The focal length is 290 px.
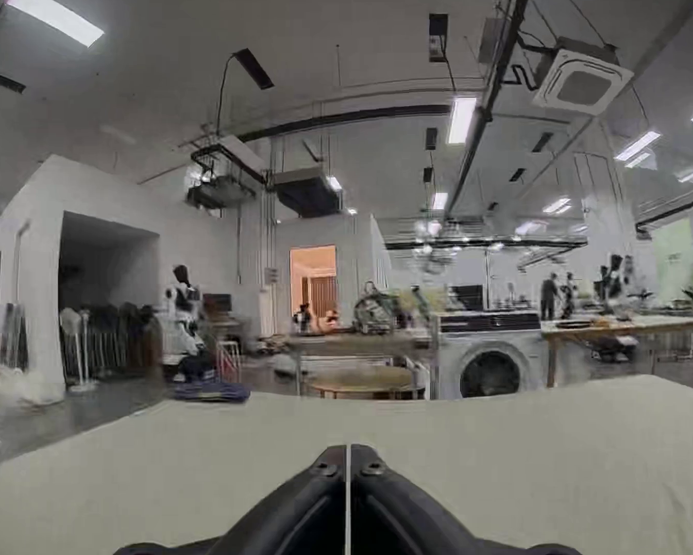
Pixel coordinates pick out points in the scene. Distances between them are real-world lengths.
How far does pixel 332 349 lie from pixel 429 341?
0.57m

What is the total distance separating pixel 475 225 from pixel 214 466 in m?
8.86

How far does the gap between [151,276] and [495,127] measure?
26.329ft

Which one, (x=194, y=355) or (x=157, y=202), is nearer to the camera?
(x=194, y=355)

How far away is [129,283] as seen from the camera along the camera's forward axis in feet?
14.89

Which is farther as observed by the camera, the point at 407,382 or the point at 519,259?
the point at 519,259

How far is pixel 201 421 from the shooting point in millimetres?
723

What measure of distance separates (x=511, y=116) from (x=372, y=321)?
6643mm

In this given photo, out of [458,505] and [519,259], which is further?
[519,259]

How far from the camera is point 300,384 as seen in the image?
1853 millimetres

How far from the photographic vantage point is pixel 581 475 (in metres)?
0.35

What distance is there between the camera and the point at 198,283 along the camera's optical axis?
17.412ft

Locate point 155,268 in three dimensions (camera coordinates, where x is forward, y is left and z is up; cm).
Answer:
(440.8, 329.2, 25.0)

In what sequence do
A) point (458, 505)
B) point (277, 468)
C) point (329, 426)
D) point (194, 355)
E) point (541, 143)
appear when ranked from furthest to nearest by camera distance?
1. point (541, 143)
2. point (194, 355)
3. point (329, 426)
4. point (277, 468)
5. point (458, 505)

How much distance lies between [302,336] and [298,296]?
5.42 meters

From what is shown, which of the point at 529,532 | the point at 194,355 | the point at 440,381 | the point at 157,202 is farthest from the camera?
the point at 157,202

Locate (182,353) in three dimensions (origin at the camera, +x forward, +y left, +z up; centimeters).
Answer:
(350.8, 224.2, -97.2)

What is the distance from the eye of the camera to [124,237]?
4187mm

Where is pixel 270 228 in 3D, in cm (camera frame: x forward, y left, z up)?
(681.7, 178.8, 118.5)

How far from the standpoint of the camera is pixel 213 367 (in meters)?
3.49

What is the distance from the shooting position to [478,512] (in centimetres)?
33.5

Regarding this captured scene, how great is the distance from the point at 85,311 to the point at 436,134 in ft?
26.35

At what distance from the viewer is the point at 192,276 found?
5190 mm
